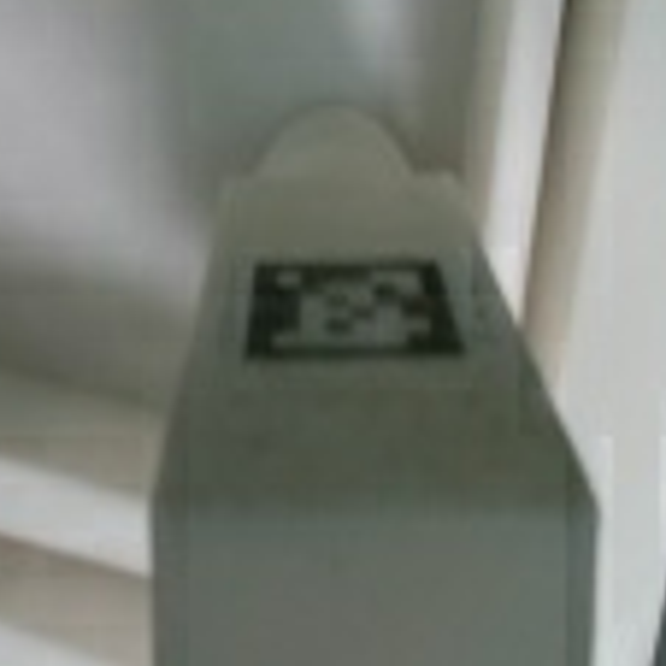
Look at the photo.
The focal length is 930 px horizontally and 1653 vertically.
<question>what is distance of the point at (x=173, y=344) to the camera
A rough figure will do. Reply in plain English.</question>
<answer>Roughly 159 millimeters.</answer>
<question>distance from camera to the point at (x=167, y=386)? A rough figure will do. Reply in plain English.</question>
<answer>Close to 159 millimeters.</answer>
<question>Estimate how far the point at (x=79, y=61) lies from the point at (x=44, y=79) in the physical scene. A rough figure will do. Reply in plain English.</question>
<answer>About 6 millimeters.</answer>
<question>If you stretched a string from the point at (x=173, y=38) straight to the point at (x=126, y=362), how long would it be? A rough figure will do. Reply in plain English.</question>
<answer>32 millimeters</answer>
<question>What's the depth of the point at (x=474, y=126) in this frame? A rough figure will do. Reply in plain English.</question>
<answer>Close to 149 millimeters.</answer>
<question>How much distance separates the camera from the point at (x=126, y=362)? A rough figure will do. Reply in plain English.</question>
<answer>159 millimeters from the camera.</answer>
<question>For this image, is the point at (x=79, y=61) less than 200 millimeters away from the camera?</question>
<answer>Yes.</answer>
